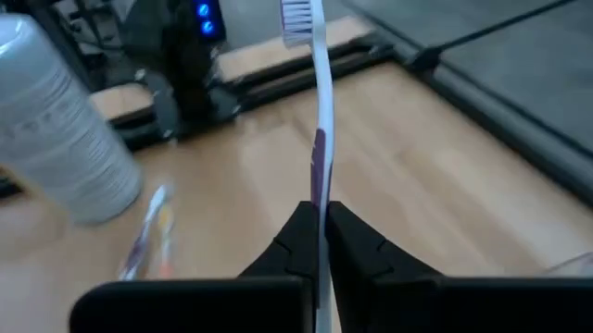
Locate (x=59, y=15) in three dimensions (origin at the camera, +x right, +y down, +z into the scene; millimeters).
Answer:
(-1102, -697, 1394)

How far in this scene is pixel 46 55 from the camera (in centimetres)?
26.5

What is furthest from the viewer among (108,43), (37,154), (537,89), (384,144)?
(108,43)

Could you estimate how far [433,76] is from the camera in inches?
19.95

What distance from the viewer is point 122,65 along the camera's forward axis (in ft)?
5.99

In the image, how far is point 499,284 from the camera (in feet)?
0.12

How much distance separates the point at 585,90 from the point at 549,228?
2097mm

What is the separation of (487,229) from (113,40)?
2.55 m

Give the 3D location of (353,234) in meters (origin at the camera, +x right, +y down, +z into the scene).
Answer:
(0.015, 0.018, 0.079)

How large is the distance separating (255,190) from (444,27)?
252.9 cm

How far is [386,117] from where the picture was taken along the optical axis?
0.47 m

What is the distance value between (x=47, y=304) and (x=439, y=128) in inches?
20.92

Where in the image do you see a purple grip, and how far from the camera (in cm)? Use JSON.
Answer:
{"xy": [318, 168], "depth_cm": 10.5}

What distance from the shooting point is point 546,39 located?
213.8 cm

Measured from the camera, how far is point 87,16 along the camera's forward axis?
2185mm

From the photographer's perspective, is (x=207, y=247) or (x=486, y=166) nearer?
(x=207, y=247)

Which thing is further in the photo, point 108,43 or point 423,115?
point 108,43

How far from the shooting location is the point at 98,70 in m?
1.79
